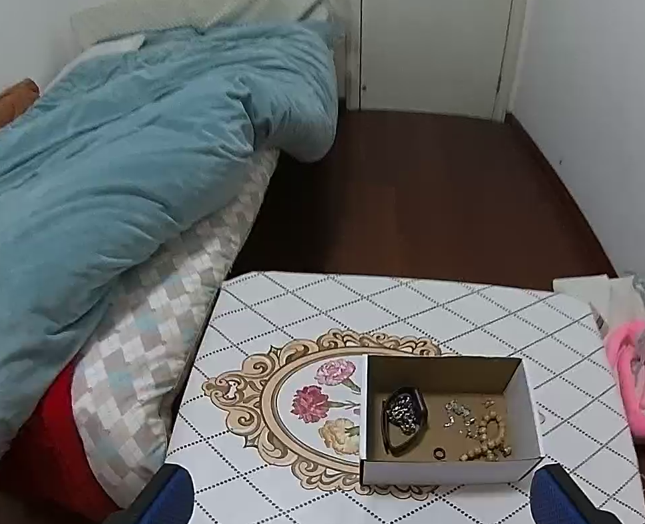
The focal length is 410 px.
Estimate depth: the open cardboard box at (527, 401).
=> approx. 36.8 cm
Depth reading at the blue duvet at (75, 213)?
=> approx. 47.1 cm
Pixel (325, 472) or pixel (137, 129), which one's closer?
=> pixel (325, 472)
